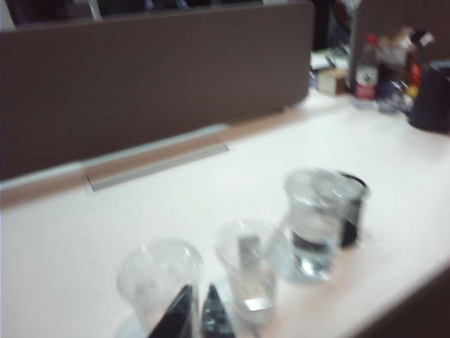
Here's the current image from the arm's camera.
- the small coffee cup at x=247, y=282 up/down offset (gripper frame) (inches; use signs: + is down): 9.2
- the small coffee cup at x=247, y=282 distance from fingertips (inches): 12.5
